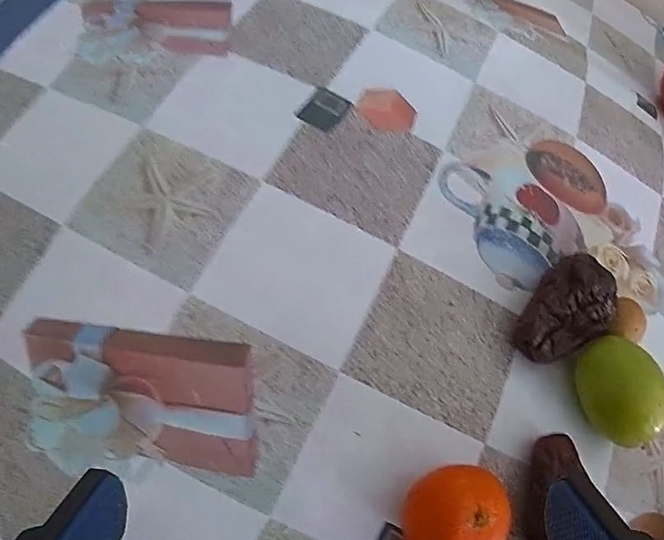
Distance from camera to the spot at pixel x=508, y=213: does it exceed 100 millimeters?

Yes

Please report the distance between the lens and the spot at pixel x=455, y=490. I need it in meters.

Approximately 0.153 meters

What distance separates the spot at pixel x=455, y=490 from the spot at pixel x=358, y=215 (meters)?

Approximately 0.123 meters

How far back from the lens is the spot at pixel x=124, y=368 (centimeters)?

Approximately 17.8 centimeters

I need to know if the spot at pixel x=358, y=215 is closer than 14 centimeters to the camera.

No

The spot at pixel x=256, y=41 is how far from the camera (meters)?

Approximately 0.255 meters

